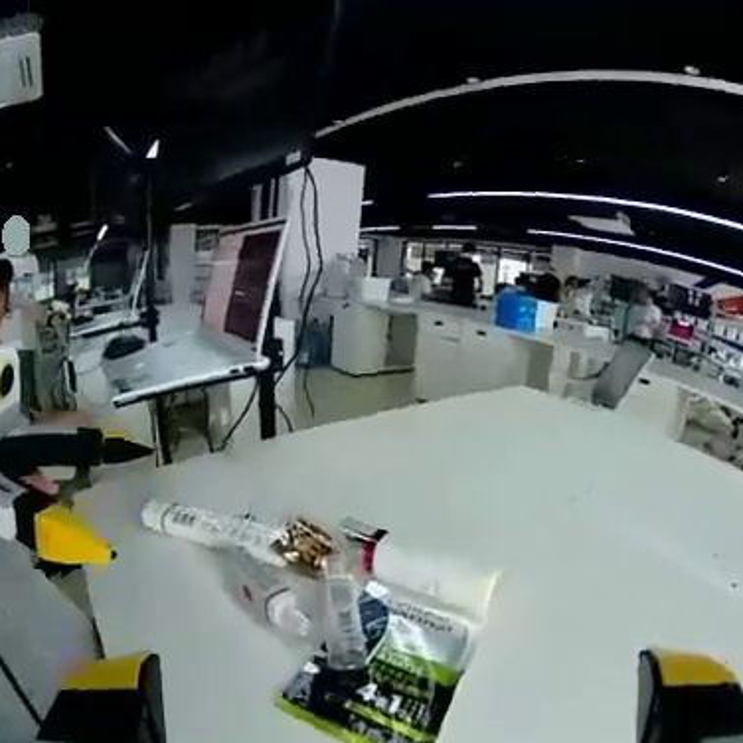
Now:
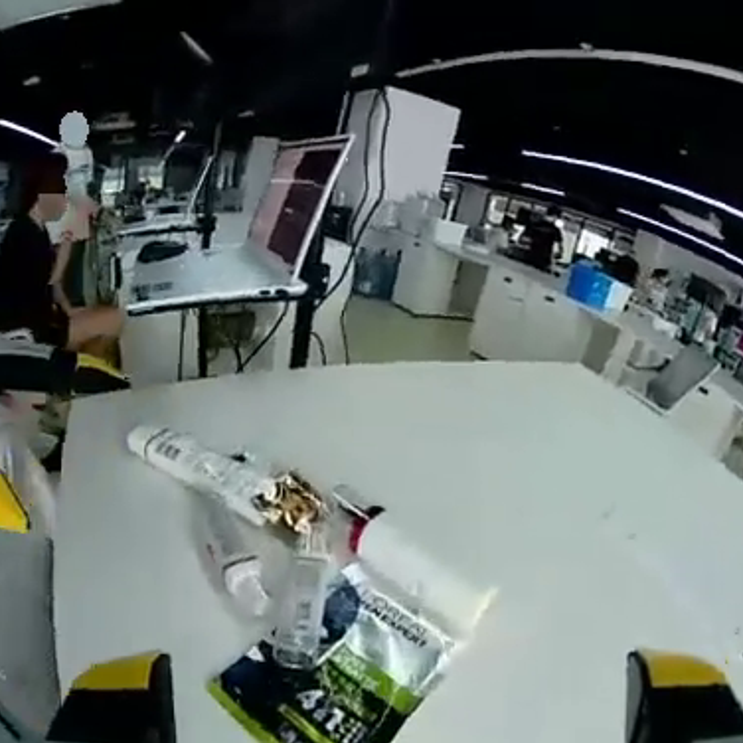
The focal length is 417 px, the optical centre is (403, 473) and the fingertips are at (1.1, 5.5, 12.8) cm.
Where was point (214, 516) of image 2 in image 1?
[242, 564]
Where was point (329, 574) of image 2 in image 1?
[355, 591]
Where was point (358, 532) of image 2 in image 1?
[370, 554]
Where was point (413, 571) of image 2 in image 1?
[426, 576]
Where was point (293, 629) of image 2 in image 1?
[340, 635]
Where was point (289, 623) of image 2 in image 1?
[335, 632]
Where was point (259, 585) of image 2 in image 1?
[298, 611]
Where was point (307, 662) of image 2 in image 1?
[358, 661]
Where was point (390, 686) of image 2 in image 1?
[433, 668]
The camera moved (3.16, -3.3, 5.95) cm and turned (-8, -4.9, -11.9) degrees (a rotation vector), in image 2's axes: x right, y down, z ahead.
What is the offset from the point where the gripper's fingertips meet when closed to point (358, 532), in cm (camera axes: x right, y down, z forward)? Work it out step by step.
In image 1: (370, 554)
Lens distortion: small
With the camera's turn undone = (370, 554) rotated by (8, 4.9, 11.9) degrees = (396, 490)
Disparity in y = 490 − 532 = -42 px
Pixels from centre = 490 − 473 = 17 px
Depth = (focal length × move down − pixels from centre × move ahead) ÷ disparity = (417 × (-3.3) − 17 × 5.95) ÷ (-42) = (-1376.1 − 101.15) ÷ (-42) = -1477.25 ÷ (-42) = 35.2 cm
Right of the camera = (x − centre x) × depth ÷ focal length = (358 − 403) × 35.2 ÷ 417 = -3.8 cm
Down from the camera = (y − centre y) × depth ÷ focal length = (532 − 473) × 35.2 ÷ 417 = 5.0 cm
From the fingertips = (right, down, depth) − fingertips = (-3.8, 5.0, 35.2) − (1.1, 5.5, 12.8) = (-4.9, -0.5, 22.4) cm
Is that point where the fingertips would close? no
